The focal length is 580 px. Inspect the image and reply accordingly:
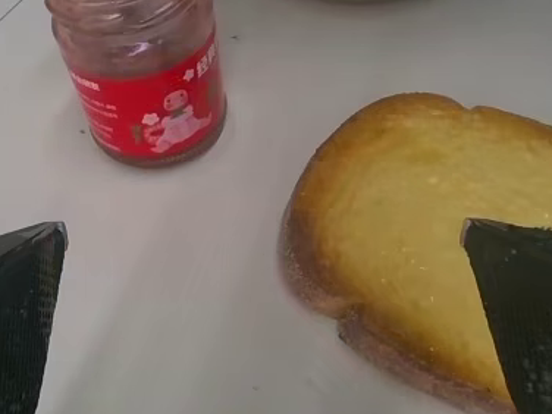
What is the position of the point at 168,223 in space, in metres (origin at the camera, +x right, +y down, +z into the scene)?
(-0.041, 0.006, 0.216)

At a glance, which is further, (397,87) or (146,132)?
(397,87)

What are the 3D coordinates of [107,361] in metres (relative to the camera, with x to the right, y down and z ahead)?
(-0.054, 0.050, 0.185)

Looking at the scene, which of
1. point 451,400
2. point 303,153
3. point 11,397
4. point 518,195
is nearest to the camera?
point 11,397

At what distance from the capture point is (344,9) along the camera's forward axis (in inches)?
11.27

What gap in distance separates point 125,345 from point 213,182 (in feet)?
0.236

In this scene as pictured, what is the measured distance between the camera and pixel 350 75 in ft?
0.851

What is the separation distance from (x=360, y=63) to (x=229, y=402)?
16.0 centimetres

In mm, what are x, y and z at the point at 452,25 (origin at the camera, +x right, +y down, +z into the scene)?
(83, -86, 278)

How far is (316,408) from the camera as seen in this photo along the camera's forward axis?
178 mm

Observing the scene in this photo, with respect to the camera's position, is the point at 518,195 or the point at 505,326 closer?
the point at 505,326

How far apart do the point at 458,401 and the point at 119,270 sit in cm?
11.7

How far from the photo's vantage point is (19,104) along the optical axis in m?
0.253

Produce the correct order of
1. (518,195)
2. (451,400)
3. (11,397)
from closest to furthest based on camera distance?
(11,397), (451,400), (518,195)

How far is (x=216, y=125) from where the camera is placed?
23.1 cm

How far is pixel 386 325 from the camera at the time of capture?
17.4cm

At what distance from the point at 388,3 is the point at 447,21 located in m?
0.030

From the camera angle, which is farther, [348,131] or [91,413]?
[348,131]

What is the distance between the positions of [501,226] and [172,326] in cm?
12.3

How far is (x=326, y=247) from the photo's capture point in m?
0.189

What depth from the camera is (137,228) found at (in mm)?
215

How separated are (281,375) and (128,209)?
8.6cm

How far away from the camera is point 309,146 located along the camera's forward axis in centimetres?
23.7
